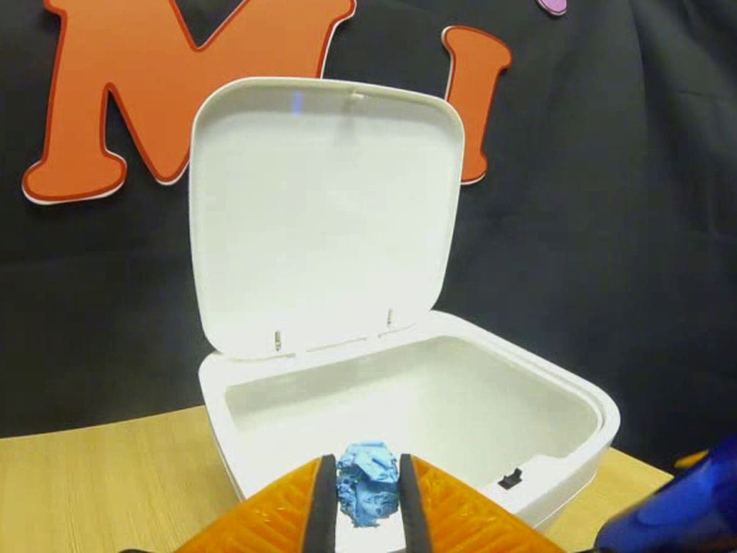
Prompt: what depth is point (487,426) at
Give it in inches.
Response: 12.2 in, roughly.

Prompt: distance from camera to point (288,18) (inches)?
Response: Point (288,18) sits about 16.7 in away.

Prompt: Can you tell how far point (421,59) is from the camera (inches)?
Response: Maybe 22.3 in.

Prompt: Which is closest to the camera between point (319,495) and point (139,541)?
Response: Point (319,495) sits closer.

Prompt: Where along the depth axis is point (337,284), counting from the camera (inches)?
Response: It's 12.0 in away.

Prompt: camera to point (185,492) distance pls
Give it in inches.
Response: It's roughly 16.2 in from the lens.

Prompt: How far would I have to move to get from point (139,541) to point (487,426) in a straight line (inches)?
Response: About 16.5 in.

